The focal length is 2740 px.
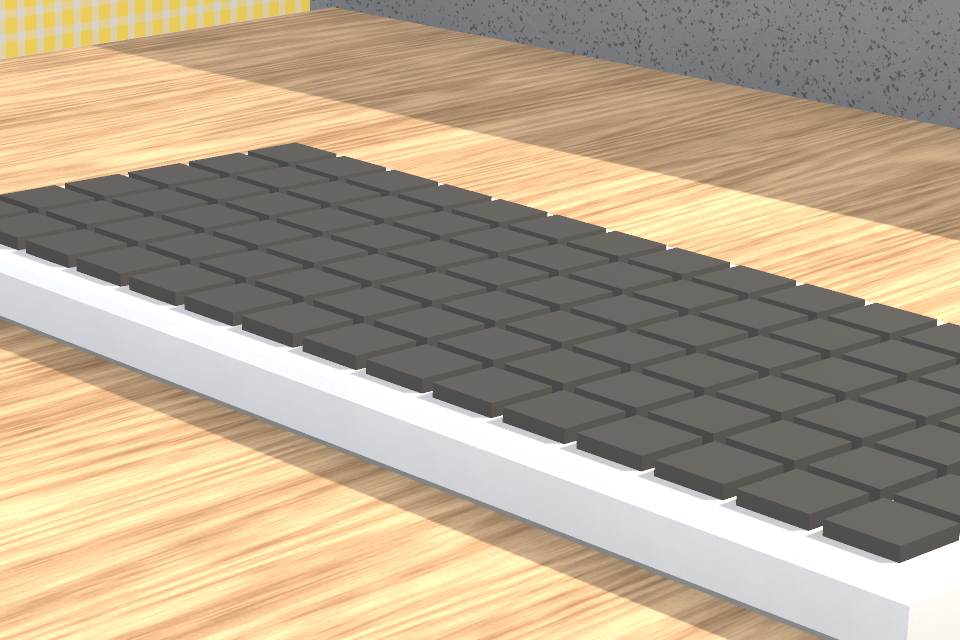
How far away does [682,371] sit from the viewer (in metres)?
0.531

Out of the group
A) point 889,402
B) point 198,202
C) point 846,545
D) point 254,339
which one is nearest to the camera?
point 846,545

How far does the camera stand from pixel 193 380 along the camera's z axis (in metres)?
0.559

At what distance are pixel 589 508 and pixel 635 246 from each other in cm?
14.8

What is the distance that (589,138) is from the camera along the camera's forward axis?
2.633 ft

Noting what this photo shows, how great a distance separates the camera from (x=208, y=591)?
46.2 cm

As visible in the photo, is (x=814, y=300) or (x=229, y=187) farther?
(x=229, y=187)

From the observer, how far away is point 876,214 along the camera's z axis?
72.5 cm

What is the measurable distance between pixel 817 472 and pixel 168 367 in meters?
0.151

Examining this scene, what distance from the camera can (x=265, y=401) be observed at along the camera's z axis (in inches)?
21.36

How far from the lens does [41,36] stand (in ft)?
6.089

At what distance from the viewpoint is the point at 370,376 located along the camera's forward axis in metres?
0.532

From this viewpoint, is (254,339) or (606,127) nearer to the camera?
(254,339)

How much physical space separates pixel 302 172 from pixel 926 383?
204mm

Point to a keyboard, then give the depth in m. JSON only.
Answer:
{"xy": [531, 371], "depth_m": 0.528}

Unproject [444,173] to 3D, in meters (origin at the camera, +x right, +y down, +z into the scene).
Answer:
(-0.010, -0.040, 0.756)

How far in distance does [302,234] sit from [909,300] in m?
0.144

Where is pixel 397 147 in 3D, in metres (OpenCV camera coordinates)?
(-0.024, -0.049, 0.784)
